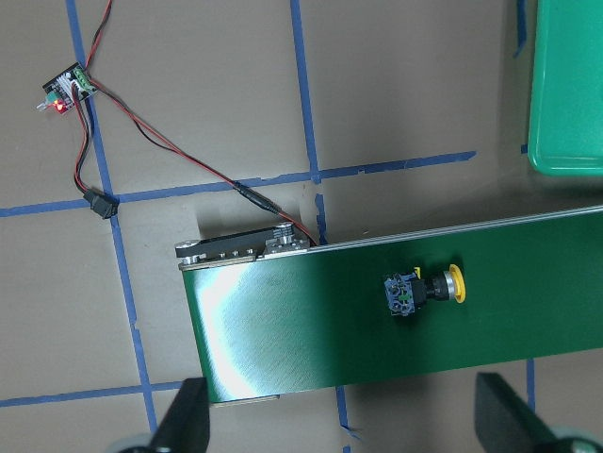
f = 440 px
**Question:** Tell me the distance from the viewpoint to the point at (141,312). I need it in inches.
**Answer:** 20.9 in

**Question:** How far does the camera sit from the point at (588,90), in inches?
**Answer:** 19.3 in

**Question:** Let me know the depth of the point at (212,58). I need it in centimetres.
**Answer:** 48.1 cm

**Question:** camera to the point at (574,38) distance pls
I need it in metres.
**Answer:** 0.480 m

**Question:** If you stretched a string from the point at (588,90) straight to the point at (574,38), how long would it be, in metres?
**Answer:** 0.059 m

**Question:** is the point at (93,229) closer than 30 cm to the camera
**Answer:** no

